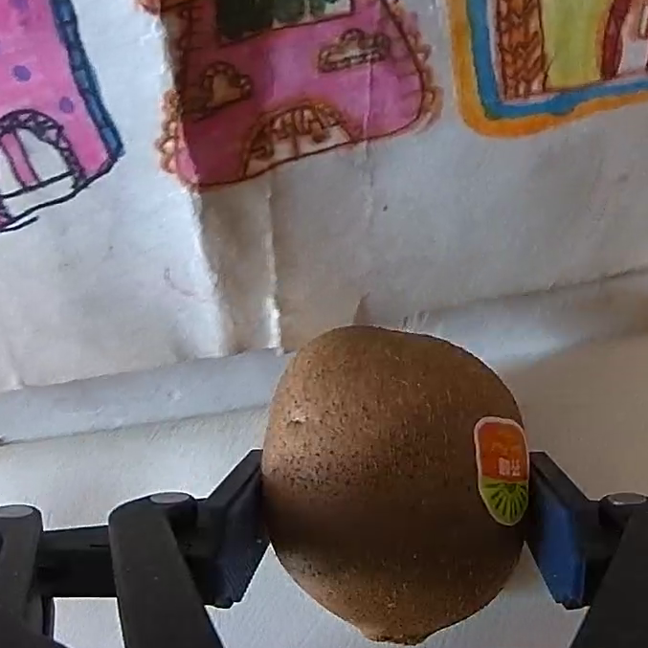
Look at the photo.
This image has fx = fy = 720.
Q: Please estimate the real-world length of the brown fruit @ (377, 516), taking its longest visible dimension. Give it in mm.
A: 58 millimetres
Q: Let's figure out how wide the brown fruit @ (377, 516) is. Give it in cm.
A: 3.7 centimetres
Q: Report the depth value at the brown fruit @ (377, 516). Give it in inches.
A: 4.4 inches
